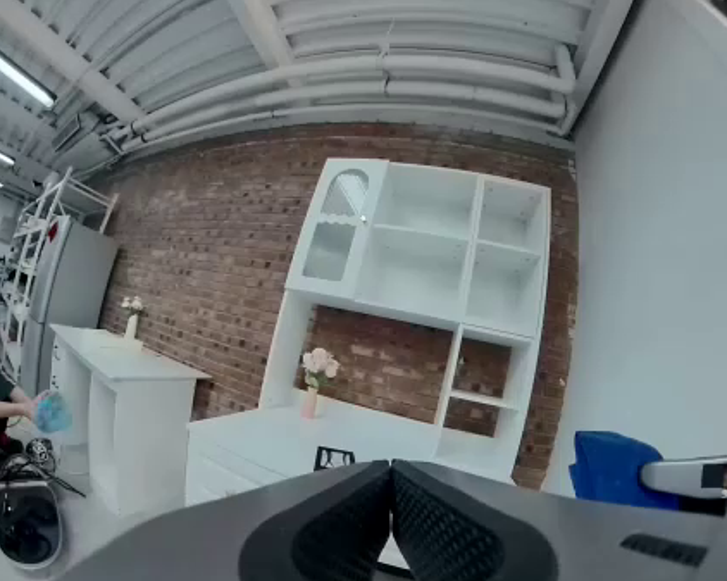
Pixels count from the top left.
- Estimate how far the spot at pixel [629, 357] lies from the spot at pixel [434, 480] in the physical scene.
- 1.054 metres
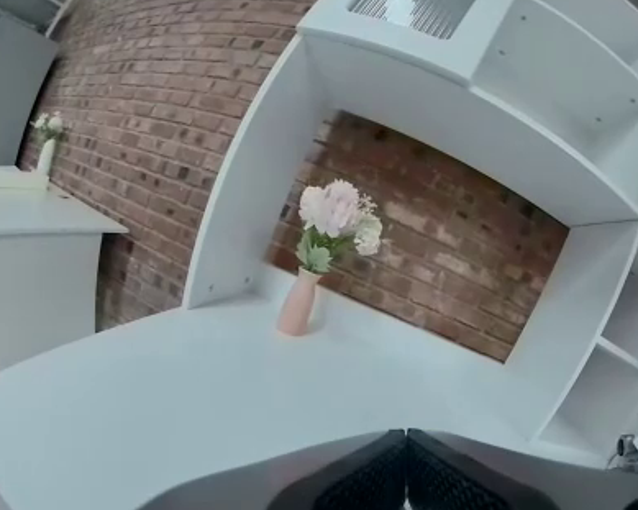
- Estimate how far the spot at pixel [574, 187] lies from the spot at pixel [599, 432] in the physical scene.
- 0.606 metres
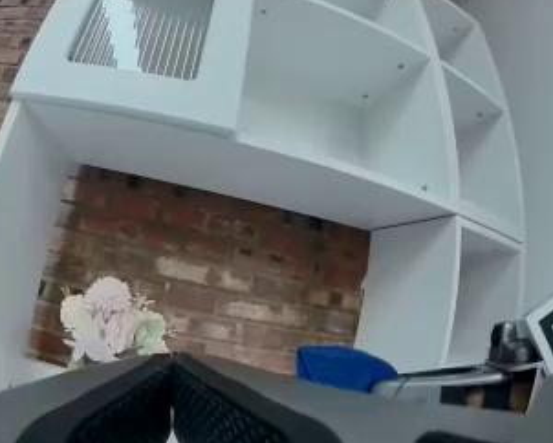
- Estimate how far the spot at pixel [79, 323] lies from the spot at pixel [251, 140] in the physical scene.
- 0.309 metres
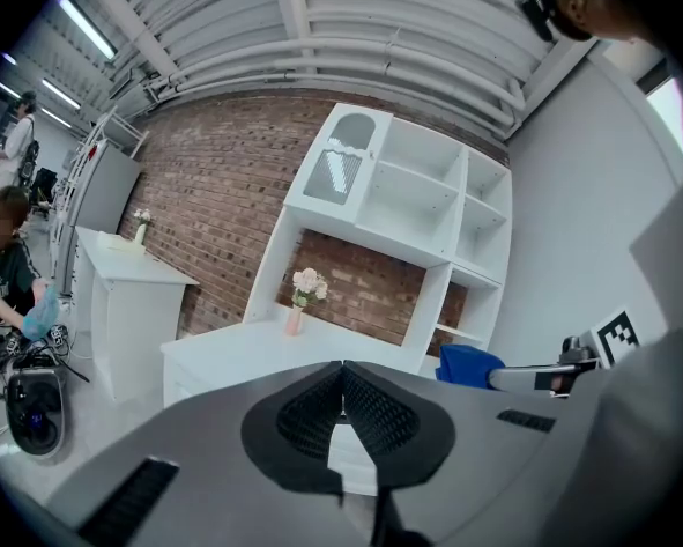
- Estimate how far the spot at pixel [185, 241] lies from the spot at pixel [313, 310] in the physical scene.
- 1.070 metres
